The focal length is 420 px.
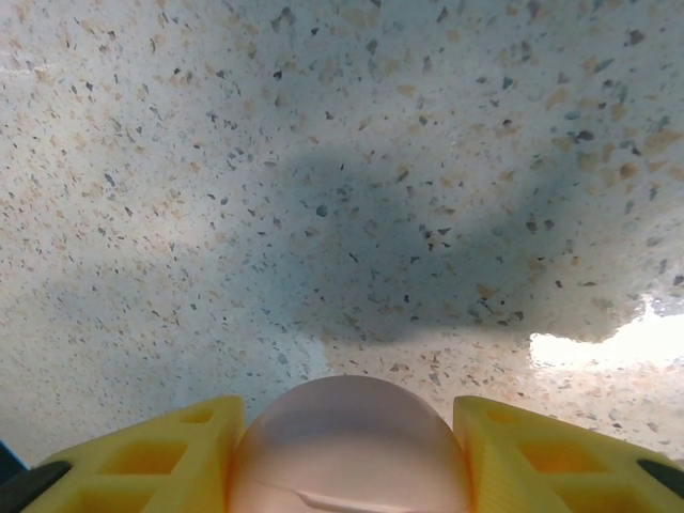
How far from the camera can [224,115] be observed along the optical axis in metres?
0.106

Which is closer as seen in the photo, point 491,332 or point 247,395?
point 491,332

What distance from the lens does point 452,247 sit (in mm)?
97

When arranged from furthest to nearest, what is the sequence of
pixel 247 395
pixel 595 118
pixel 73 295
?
pixel 73 295 > pixel 247 395 > pixel 595 118

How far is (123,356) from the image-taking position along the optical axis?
0.662 ft

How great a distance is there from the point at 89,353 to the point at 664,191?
24.8 centimetres

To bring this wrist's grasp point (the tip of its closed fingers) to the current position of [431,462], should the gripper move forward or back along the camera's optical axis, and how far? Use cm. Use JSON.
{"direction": "back", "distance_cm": 1.8}

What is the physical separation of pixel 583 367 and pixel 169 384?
0.566 feet

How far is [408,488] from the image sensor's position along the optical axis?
72 millimetres

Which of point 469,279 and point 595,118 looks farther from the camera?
point 469,279

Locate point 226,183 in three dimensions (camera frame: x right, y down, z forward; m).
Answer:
(-0.033, -0.022, 0.117)

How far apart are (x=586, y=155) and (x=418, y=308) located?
53 millimetres

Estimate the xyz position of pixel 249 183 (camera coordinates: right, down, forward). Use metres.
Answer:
(-0.025, -0.021, 0.113)

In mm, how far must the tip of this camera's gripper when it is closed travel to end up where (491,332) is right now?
40

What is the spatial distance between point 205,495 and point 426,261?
66 mm

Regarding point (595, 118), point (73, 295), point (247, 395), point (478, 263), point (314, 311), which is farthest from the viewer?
point (73, 295)

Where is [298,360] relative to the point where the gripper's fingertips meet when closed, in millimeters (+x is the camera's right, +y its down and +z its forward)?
(-17, -1, 50)

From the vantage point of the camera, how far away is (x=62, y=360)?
0.793 feet

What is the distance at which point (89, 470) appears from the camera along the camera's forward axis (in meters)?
0.061

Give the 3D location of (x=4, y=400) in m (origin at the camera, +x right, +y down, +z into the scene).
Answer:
(-0.280, 0.115, 0.343)

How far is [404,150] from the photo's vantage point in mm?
90

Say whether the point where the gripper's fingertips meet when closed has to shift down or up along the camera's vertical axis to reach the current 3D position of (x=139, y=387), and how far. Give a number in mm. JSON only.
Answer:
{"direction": "down", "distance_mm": 30}

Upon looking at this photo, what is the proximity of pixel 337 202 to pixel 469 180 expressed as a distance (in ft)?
0.108

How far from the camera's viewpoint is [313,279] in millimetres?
121

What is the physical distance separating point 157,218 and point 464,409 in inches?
4.36

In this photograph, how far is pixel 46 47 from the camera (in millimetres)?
122

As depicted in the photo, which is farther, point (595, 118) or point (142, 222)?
point (142, 222)
